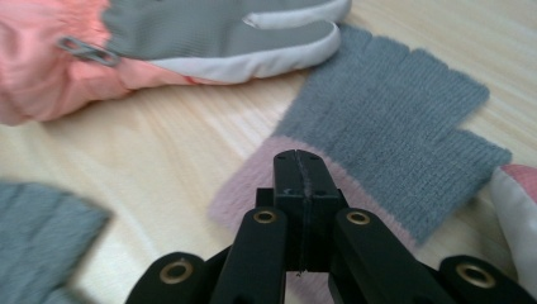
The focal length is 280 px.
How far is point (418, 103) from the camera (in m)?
0.16
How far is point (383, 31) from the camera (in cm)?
18.4
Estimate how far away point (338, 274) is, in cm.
6.9
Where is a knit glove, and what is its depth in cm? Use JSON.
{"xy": [383, 104], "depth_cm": 16.0}
